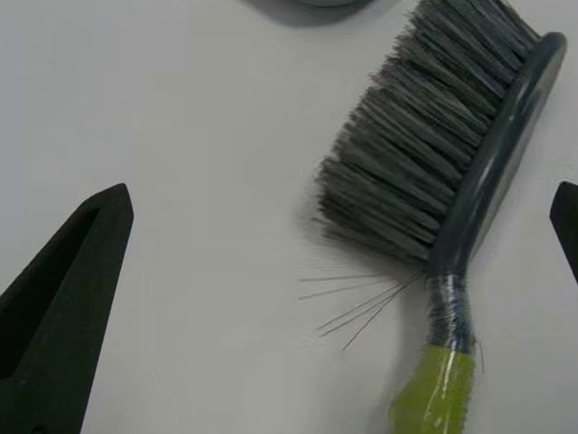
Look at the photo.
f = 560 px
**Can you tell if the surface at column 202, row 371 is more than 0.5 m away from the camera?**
no

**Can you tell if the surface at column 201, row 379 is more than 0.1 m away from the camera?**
yes

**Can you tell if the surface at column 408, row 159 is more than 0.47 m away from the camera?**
no

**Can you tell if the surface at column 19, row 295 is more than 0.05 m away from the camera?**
yes

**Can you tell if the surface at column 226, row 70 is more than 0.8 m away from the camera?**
no

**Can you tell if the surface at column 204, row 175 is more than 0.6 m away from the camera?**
no

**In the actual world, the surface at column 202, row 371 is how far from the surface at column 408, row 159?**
0.136 m

